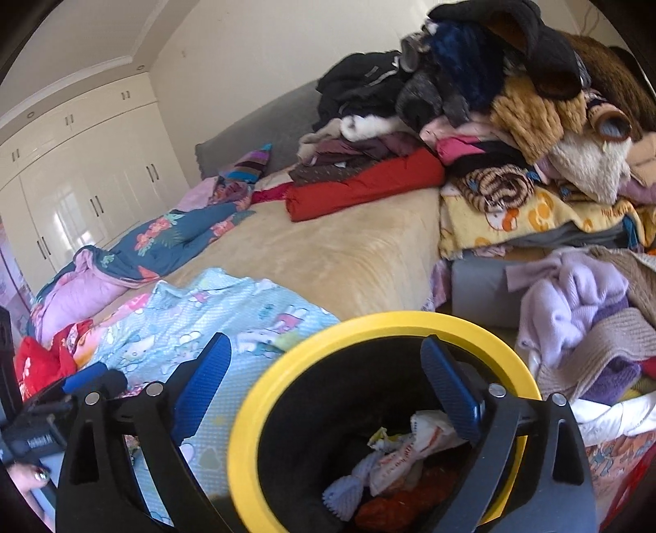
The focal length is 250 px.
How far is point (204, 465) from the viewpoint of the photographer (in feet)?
0.639

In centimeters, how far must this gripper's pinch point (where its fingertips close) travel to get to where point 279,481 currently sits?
20.5

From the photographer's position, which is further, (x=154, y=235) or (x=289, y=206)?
(x=154, y=235)

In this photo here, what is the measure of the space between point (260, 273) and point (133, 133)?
3058 millimetres

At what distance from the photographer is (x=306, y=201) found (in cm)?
76.7

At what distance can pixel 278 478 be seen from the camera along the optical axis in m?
0.194

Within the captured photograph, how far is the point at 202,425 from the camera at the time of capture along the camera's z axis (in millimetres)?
236

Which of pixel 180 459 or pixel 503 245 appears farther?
pixel 503 245

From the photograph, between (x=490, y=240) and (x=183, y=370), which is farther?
(x=490, y=240)

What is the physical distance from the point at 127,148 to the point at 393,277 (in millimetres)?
3203

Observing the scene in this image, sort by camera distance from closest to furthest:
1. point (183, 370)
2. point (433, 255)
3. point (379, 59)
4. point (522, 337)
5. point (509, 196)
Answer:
point (183, 370) → point (522, 337) → point (509, 196) → point (433, 255) → point (379, 59)

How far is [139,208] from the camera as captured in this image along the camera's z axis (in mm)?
2254

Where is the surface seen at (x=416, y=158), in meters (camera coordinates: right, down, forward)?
(0.272, -0.332, 0.668)

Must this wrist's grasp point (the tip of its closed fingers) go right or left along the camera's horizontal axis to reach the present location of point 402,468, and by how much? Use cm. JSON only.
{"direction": "right", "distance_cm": 10.2}

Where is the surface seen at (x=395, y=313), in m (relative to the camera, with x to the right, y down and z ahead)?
(0.076, 0.049, 0.267)

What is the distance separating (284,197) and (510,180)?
3.285 ft

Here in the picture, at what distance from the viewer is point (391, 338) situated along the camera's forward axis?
0.871ft

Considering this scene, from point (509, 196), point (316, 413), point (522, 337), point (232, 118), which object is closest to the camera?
point (316, 413)

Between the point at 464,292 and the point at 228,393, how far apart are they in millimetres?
655

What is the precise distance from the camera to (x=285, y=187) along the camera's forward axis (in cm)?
124.6

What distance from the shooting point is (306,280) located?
46.1 centimetres

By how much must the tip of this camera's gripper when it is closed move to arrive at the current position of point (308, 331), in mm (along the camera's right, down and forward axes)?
(-23, 44, 190)

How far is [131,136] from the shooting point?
199.2 centimetres

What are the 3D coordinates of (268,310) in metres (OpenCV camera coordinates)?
(-0.090, 0.065, 0.384)

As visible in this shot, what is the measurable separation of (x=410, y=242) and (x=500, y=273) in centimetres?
28.9

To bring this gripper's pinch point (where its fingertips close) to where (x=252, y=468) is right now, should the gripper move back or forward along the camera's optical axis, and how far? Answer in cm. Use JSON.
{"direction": "forward", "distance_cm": 3.5}

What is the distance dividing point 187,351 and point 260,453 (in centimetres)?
25.8
